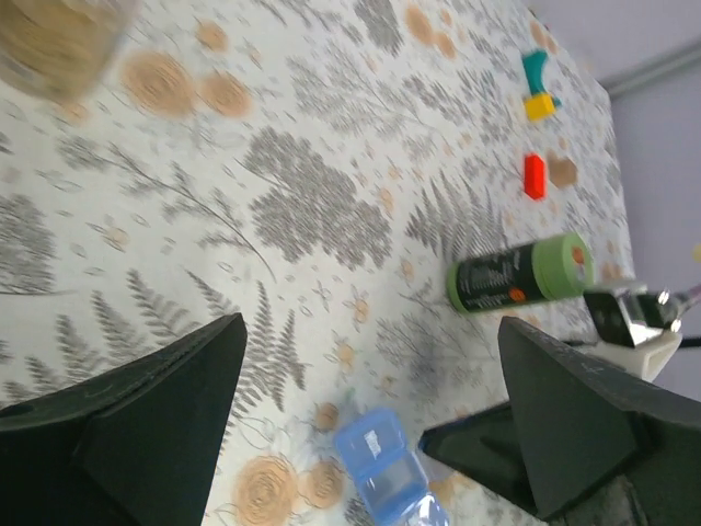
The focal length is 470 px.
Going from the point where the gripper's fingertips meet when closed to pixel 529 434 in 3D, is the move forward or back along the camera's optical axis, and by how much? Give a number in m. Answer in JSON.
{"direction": "back", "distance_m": 0.031}

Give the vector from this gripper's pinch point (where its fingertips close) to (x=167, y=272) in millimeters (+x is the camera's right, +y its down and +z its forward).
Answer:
(-103, -15, 105)

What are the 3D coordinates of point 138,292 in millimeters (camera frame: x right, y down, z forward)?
(-107, 15, 243)

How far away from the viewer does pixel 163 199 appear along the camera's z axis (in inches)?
10.29

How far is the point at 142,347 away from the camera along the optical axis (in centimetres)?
23.9

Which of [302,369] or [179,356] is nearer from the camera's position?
[179,356]

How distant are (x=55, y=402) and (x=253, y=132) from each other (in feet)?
0.826

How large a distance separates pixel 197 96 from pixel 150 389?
0.239m

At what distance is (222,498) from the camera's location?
0.248m

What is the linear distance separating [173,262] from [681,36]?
0.857 metres

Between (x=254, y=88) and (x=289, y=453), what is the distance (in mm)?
233

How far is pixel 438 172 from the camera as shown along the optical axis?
431 mm

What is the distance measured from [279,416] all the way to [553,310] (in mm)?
367

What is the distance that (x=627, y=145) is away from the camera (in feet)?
2.632

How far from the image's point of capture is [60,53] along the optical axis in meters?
0.206

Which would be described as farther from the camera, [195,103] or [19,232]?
[195,103]

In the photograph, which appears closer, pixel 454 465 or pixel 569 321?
pixel 454 465

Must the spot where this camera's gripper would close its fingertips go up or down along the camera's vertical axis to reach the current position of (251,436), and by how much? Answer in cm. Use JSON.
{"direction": "down", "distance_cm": 7.7}

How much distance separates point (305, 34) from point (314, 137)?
0.274ft

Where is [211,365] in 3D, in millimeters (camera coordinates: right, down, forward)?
(-35, 26, 122)

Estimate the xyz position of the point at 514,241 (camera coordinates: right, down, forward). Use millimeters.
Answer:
(176, -23, 495)

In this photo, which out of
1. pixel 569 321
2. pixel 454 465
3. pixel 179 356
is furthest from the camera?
pixel 569 321

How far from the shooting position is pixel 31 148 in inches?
8.91

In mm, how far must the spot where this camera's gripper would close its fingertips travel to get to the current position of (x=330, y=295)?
174

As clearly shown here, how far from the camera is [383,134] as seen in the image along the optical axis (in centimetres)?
39.3

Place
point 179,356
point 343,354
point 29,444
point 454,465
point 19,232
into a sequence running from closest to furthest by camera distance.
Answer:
point 29,444 < point 179,356 < point 19,232 < point 454,465 < point 343,354

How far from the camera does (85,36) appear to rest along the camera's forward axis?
0.202 meters
